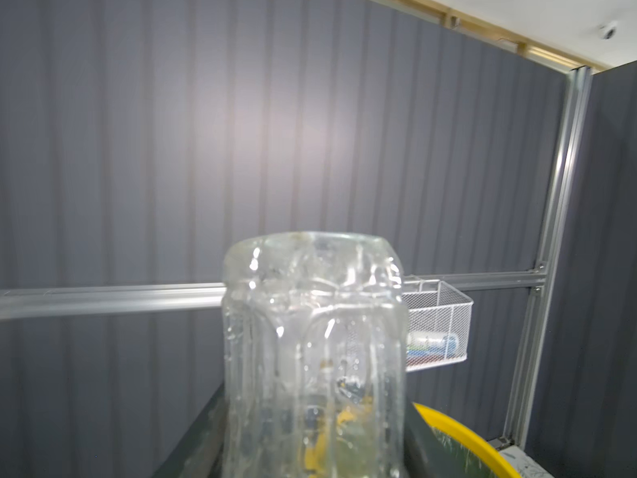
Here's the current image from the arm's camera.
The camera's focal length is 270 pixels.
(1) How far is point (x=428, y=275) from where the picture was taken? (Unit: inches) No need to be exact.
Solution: The distance from the camera to point (x=428, y=275) is 25 inches.
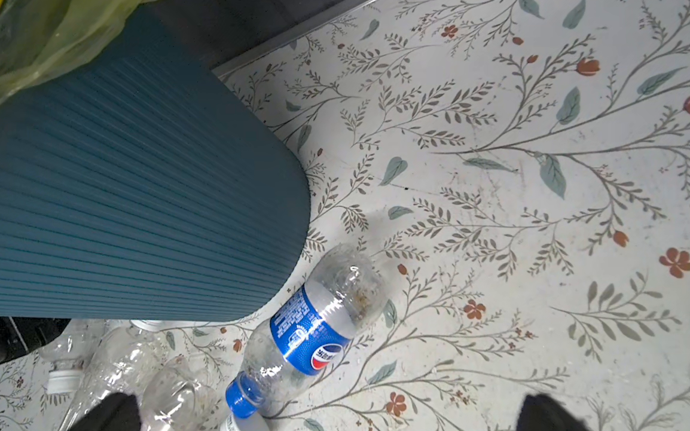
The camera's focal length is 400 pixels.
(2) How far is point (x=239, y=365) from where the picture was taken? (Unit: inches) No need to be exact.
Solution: The distance from the camera to point (x=239, y=365) is 16 inches.
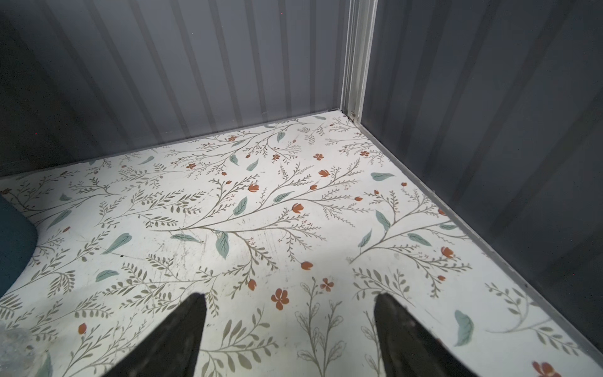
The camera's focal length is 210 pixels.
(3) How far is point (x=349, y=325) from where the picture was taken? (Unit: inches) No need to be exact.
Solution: The distance from the camera to point (x=349, y=325) is 7 inches.
